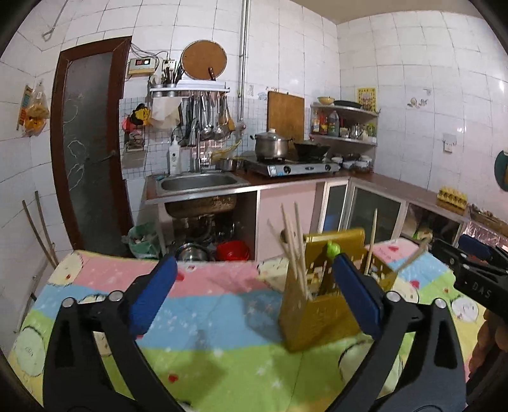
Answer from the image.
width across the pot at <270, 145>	0.233 m
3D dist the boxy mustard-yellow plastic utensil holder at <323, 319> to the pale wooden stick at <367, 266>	0.118 m
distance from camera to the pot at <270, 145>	1.298 m
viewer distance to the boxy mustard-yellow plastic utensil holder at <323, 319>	0.205 m
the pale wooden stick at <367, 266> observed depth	0.262 m
